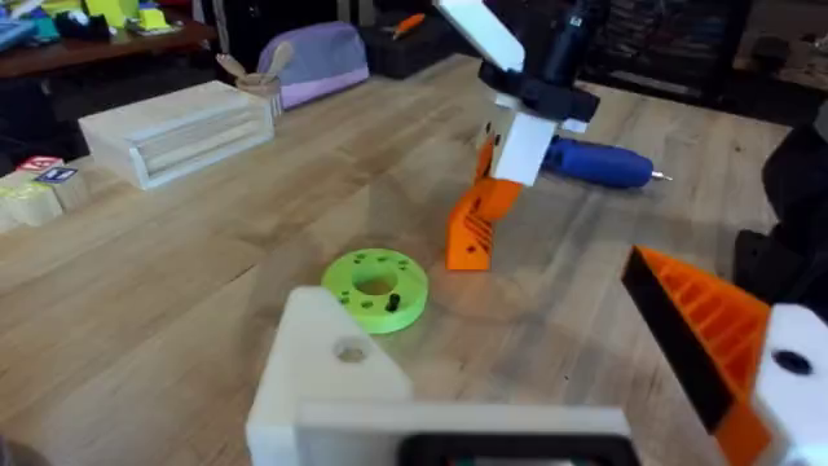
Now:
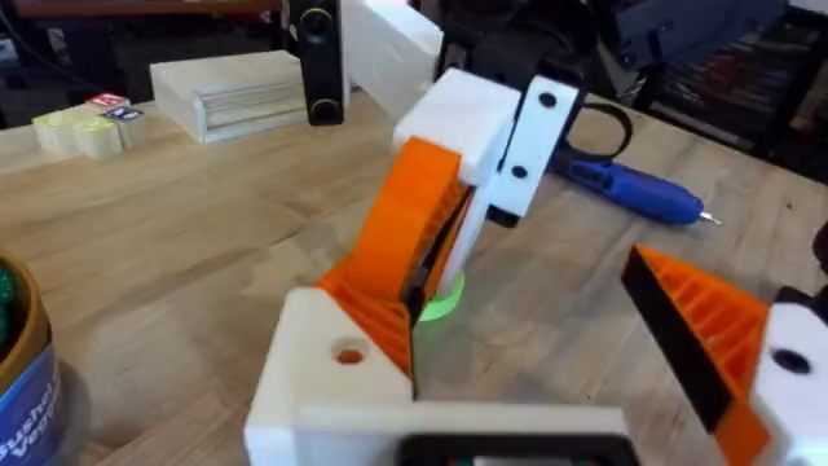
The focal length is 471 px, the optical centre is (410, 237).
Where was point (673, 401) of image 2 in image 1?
[649, 365]
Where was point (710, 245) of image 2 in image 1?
[666, 201]
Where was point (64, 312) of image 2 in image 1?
[19, 393]
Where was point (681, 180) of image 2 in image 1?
[629, 143]
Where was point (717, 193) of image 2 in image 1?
[666, 149]
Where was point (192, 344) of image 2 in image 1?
[158, 401]
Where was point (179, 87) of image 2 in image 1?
[111, 137]
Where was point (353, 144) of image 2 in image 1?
[302, 163]
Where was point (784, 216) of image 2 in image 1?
[734, 160]
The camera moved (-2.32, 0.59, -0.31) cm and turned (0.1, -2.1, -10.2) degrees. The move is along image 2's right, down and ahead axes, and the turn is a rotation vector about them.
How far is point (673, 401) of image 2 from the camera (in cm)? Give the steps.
Match in image 1: (649, 365)
Lens distortion: small
Corrected for the turn = (649, 365) rotated by (-0.1, 2.1, 10.2) degrees = (644, 411)
Parallax in x = 644 - 673 = -29 px
Pixels from centre = 644 - 410 = 234 px
Depth = (focal length * move right - pixels from centre * move ahead) / parallax = (471 * (-2.32) - 234 * (-0.31)) / (-29) = (-1092.72 - (-72.54)) / (-29) = -1020.18 / (-29) = 35.2 cm
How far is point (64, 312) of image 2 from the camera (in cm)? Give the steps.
Match in image 1: (19, 393)
Lens distortion: small
Corrected for the turn = (19, 393) rotated by (-0.1, 2.1, 10.2) degrees = (27, 321)
Parallax in x = 27 - 64 = -37 px
Pixels from centre = 27 - 410 = -383 px
Depth = (focal length * move right - pixels from centre * move ahead) / parallax = (471 * (-2.32) - (-383) * (-0.31)) / (-37) = (-1092.72 - 118.73) / (-37) = -1211.45 / (-37) = 32.7 cm
